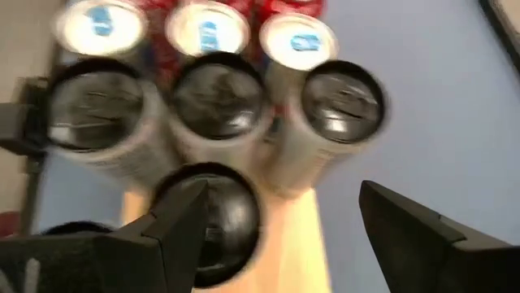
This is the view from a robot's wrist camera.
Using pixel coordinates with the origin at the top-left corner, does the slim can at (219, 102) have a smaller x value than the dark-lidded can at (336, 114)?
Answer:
yes
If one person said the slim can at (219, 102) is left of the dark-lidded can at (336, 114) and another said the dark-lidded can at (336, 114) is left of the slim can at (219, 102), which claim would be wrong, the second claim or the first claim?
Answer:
the second claim
